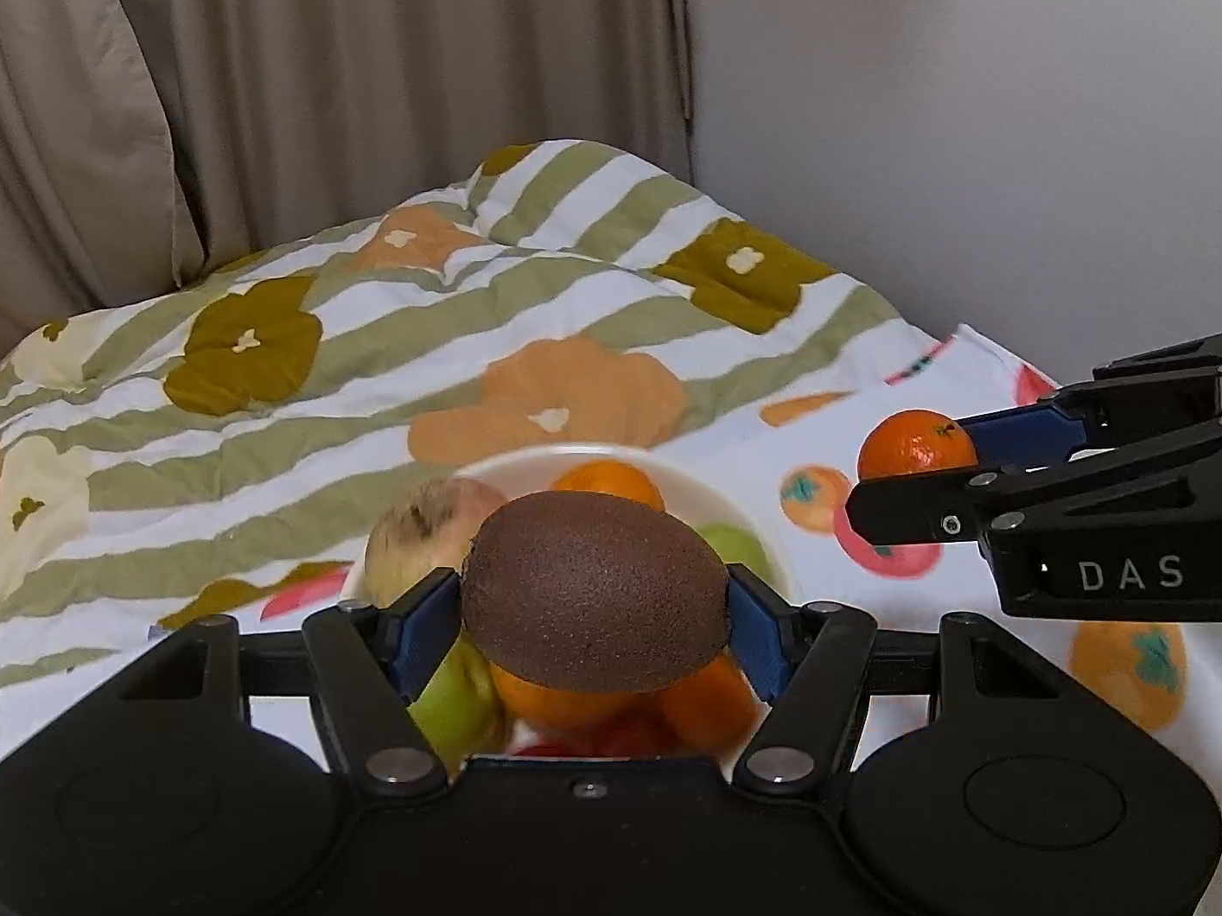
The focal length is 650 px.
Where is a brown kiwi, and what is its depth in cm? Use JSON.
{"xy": [587, 591], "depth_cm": 12.9}
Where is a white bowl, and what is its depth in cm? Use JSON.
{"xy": [524, 471], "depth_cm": 32.7}
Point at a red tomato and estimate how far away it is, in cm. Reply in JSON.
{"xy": [908, 560], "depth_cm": 29.6}
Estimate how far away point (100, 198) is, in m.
0.81
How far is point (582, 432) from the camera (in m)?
0.65
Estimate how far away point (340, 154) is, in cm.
110.0
